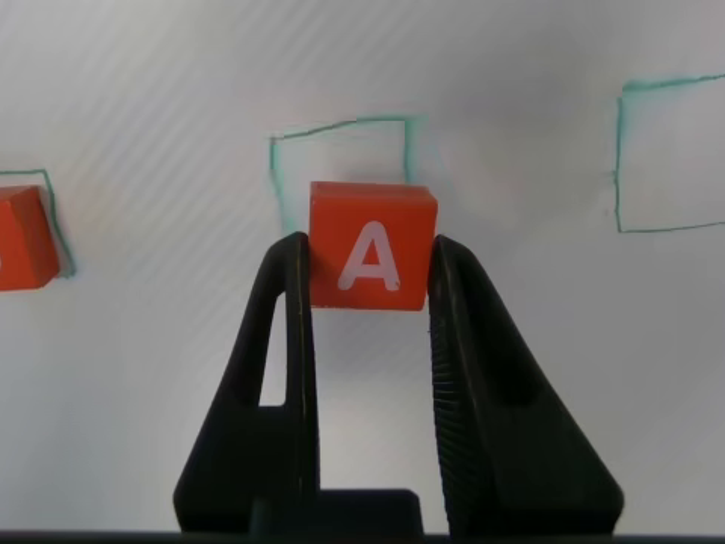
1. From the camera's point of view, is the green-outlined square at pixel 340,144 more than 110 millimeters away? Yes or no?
Yes
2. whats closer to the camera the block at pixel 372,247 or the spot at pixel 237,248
The block at pixel 372,247 is the nearer one.
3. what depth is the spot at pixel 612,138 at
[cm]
Approximately 15.9 centimeters.
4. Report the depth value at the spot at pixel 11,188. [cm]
Roughly 13.9 centimeters from the viewpoint.
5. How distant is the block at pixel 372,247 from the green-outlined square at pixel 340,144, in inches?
Looks like 1.8 inches.
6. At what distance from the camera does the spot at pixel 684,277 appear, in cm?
Close to 18.2 centimeters.
